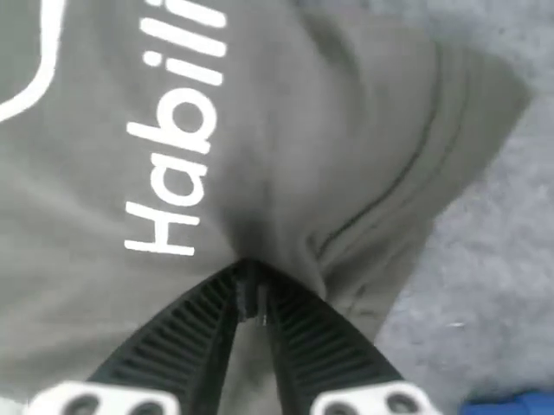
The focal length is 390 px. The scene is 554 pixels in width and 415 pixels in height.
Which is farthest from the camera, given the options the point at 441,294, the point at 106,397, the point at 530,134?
the point at 441,294

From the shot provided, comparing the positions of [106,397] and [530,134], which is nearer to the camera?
[106,397]

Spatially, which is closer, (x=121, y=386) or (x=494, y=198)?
(x=121, y=386)

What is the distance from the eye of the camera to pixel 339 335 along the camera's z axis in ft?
0.314

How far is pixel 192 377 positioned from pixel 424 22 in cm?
9.2

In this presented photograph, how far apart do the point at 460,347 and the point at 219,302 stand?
3.04 inches

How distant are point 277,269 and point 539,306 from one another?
78 mm

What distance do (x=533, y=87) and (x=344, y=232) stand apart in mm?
57

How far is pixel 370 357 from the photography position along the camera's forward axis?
0.089 meters

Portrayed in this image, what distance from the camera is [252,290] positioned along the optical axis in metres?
0.118

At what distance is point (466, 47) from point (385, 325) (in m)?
0.079

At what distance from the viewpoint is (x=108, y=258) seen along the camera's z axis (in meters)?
0.119

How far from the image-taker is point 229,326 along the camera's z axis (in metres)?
0.106

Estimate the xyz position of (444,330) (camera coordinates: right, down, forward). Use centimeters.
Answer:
(4.9, 3.8, 12.1)

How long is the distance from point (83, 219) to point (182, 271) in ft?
0.105

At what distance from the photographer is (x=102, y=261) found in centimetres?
11.9

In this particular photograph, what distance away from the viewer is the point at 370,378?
8.4cm

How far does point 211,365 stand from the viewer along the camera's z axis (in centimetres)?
9.1

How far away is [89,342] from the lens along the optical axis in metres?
0.129

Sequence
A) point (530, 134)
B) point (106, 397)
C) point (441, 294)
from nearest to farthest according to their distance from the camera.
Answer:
point (106, 397) → point (530, 134) → point (441, 294)

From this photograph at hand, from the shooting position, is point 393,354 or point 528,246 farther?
point 393,354

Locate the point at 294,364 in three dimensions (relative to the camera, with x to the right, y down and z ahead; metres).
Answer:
(0.002, 0.036, 0.089)

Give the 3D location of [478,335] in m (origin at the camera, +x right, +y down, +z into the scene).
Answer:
(0.059, 0.040, 0.121)
